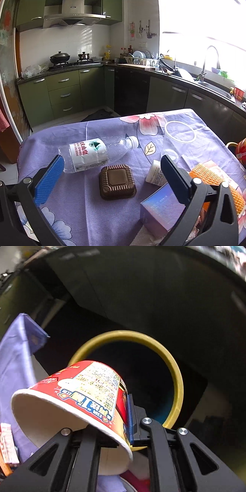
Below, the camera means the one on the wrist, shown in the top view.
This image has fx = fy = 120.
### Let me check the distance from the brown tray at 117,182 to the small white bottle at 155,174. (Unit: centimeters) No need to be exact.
7 cm

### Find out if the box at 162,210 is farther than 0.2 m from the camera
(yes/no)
no

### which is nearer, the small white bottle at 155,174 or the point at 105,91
the small white bottle at 155,174

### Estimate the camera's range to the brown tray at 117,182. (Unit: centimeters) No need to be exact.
19 cm

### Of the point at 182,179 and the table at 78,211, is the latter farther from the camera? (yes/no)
yes

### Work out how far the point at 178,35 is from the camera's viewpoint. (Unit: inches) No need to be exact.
44 in

